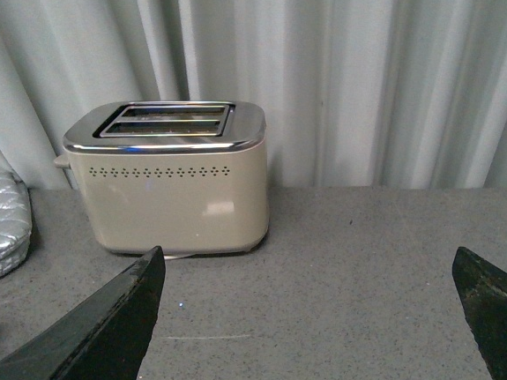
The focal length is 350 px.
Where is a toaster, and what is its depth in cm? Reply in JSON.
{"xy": [171, 182], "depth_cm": 42.4}
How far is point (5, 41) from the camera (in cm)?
55.1
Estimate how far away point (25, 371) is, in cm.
5.8
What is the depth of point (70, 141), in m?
0.413
